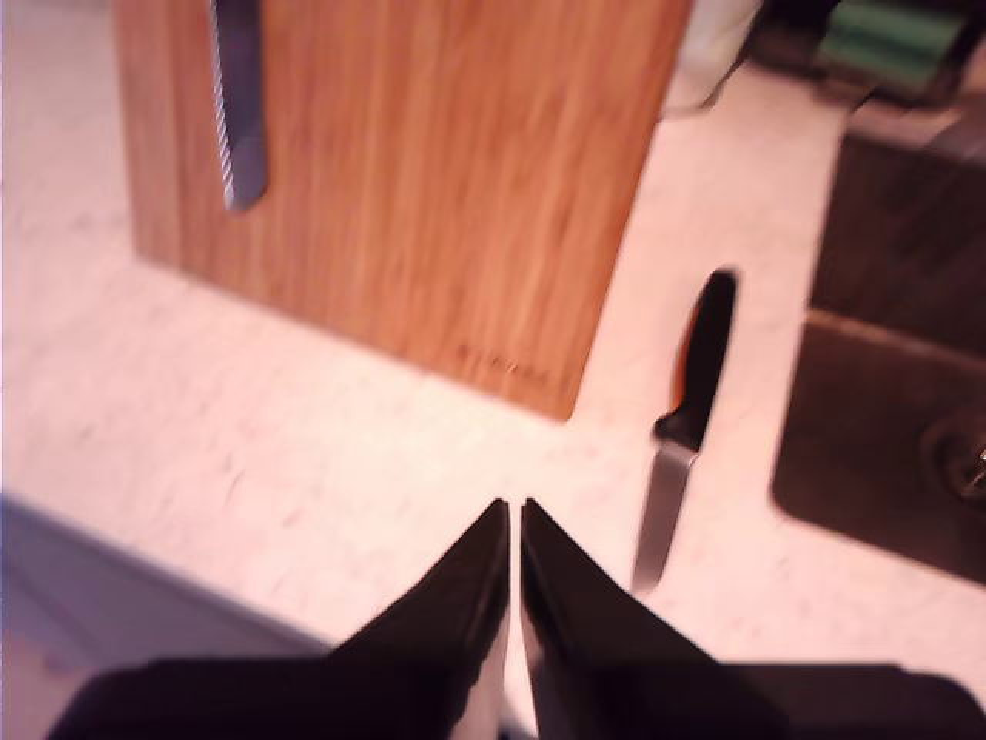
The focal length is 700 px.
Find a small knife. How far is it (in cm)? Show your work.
Pixel: (681, 447)
Endpoints: (655, 424), (703, 439)
Size in pixels = √((703 - 655)² + (439 - 424)²) = 50 px
Actual size ≈ 2.4 cm
Depth = focal length · actual size / size in pixels = 700 · 2.4 / 50 = 33.6 cm
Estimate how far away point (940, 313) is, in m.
0.659
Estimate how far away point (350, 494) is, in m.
0.327
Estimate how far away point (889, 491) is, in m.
0.602
